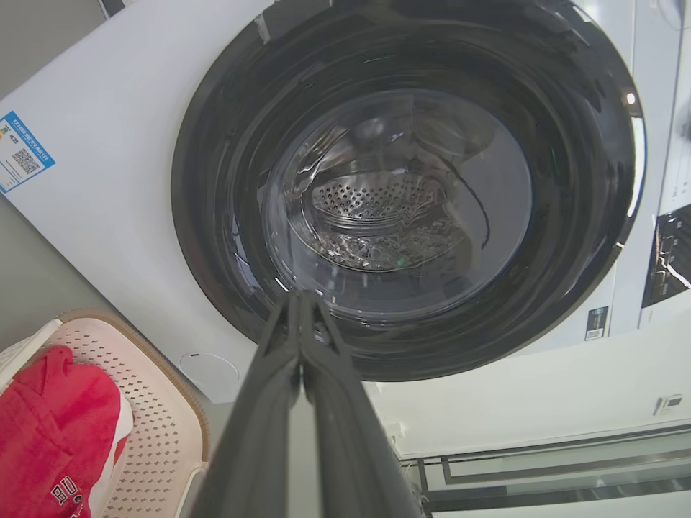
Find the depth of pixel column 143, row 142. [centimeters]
33.5 centimeters, roughly.
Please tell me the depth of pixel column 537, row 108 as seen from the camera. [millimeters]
Roughly 314 millimeters.
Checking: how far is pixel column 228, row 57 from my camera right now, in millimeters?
Around 266 millimeters.
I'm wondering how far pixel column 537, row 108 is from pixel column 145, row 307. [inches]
Looks like 21.4 inches.
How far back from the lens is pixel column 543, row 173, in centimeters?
The camera is 35.6 centimeters from pixel column 543, row 173.
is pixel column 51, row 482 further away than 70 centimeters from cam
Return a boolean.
False
